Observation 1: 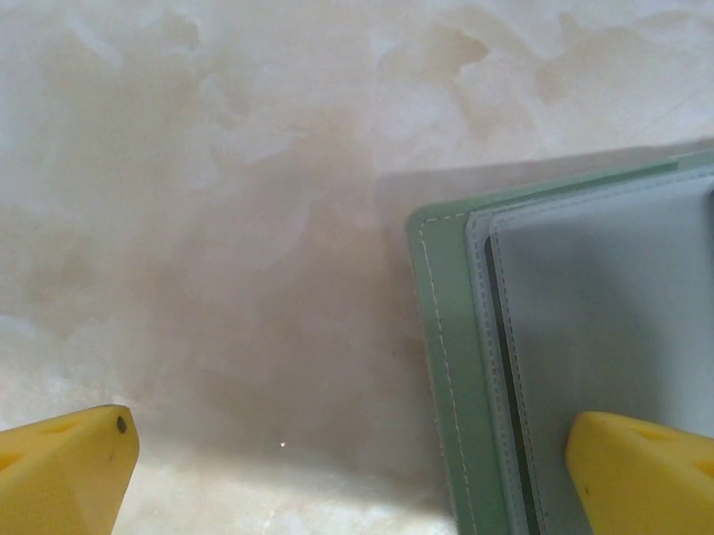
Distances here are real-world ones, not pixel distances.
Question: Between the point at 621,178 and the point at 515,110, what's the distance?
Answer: 27 mm

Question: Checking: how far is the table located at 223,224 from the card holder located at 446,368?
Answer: 64 mm

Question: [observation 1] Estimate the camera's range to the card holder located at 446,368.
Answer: 101 mm

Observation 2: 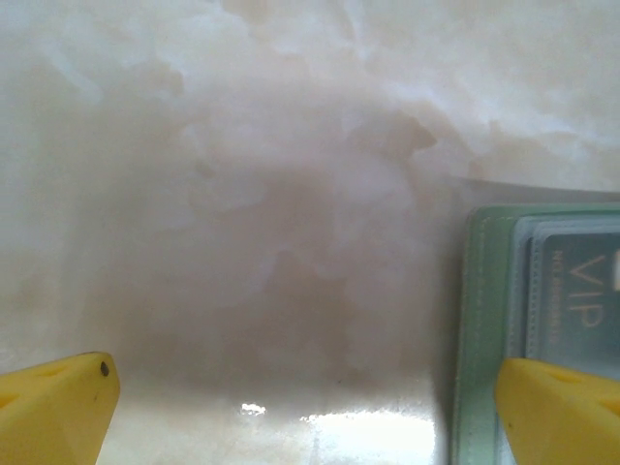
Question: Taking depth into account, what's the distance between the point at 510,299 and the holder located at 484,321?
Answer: 9 mm

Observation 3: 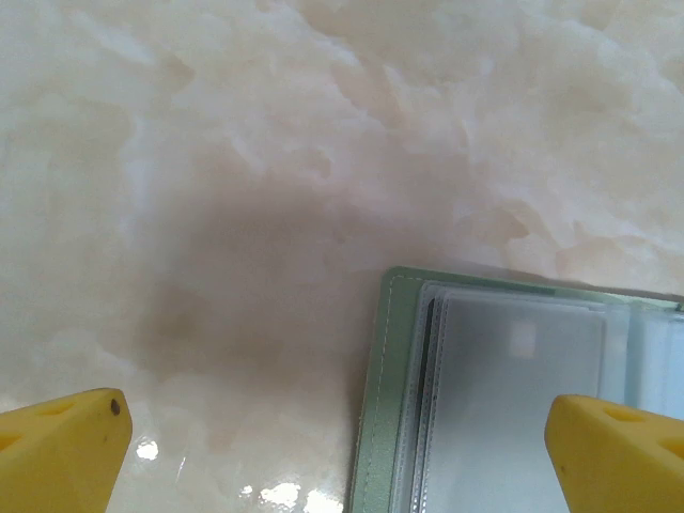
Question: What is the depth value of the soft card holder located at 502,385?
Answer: 136 mm

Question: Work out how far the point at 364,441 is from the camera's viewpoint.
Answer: 132 mm

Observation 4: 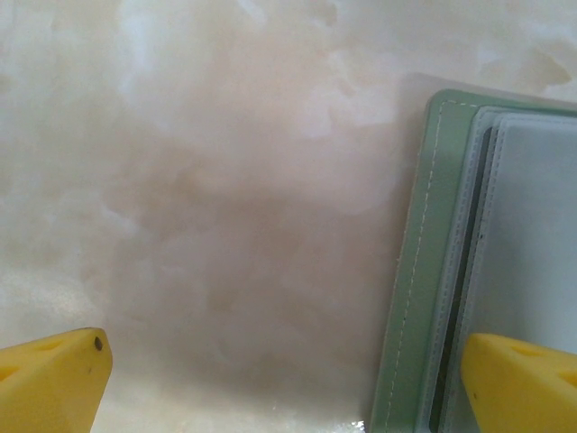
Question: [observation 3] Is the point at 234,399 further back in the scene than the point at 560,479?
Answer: yes

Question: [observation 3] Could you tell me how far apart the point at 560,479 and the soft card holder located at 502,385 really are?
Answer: 47 mm

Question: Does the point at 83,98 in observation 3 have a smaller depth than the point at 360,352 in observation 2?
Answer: no

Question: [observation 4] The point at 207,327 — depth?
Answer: 108 mm

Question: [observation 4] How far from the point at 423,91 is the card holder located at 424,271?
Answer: 52 mm

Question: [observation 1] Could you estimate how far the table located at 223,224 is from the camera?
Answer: 109 mm

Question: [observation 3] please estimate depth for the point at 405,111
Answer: 140 mm

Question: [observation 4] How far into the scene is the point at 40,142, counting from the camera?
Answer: 112 mm

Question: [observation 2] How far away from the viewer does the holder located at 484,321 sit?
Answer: 104 mm

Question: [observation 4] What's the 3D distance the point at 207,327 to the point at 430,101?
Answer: 93 mm

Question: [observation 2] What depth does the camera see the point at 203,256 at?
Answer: 102 mm

